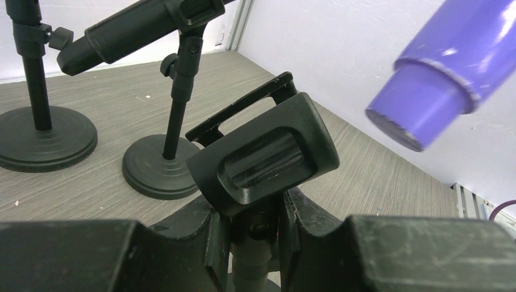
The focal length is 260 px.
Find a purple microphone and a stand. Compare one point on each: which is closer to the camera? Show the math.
Purple microphone: pixel (456, 62), depth ≈ 7.7 cm
Stand: pixel (45, 143), depth ≈ 30.6 cm
Compare the depths: 7.7 < 30.6
Closer to the camera: purple microphone
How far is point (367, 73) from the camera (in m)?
0.655
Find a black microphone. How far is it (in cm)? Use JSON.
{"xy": [151, 18], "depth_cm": 21.8}
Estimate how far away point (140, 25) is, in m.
0.218
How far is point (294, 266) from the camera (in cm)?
7.0
